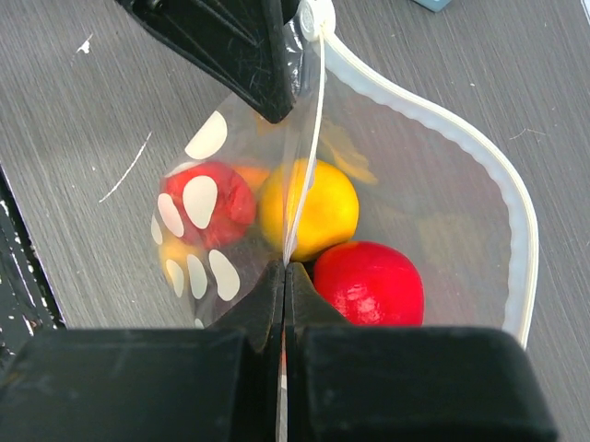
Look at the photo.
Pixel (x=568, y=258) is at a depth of 44.3 centimeters.
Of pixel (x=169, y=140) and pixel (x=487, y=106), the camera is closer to pixel (x=169, y=140).
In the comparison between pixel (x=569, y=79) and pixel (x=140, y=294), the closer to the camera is pixel (x=140, y=294).
